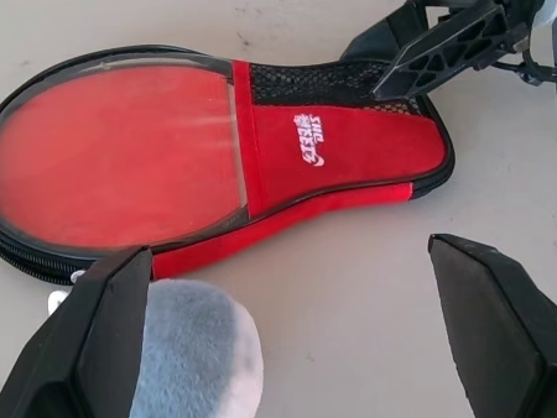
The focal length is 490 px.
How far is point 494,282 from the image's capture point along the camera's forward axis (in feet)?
0.310

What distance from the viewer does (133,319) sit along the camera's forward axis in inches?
4.29

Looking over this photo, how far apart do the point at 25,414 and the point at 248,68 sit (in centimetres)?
30.2

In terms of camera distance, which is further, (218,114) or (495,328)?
(218,114)

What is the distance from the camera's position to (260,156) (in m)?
0.296

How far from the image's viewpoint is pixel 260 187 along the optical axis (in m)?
0.285

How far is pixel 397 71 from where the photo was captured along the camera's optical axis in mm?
300

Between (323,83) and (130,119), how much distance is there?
0.130 m

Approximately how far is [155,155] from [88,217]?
5.7cm

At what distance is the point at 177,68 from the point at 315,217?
0.148m

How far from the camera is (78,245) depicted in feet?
0.882

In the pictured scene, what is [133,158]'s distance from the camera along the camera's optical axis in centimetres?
30.5

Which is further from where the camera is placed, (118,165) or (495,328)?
(118,165)

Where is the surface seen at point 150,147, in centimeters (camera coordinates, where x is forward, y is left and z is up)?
(31.0, 8.1, 3.9)

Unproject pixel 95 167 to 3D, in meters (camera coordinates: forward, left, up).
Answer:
(0.301, 0.113, 0.026)

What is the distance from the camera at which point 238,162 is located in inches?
11.75

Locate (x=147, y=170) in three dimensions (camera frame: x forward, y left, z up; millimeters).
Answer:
(300, 80, 24)

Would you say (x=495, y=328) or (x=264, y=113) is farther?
(x=264, y=113)

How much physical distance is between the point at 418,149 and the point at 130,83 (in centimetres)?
19.8

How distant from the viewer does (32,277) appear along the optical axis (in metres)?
0.262

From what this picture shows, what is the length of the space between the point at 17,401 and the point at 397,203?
0.270 meters
